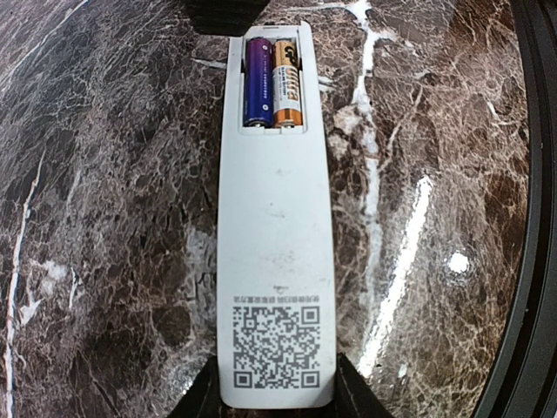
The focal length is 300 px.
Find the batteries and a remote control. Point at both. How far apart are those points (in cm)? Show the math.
Batteries: pixel (271, 83), depth ≈ 10.7 cm
Remote control: pixel (277, 236), depth ≈ 8.9 cm
Offset across the image ≈ 5.6 cm
Depth offset = 10.7 - 8.9 = 1.8 cm
Distance = √(offset across the image² + depth offset²) = √(5.6² + 1.8²) = 5.9 cm
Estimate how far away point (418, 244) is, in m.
0.11
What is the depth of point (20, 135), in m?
0.14
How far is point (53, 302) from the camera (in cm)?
10.8
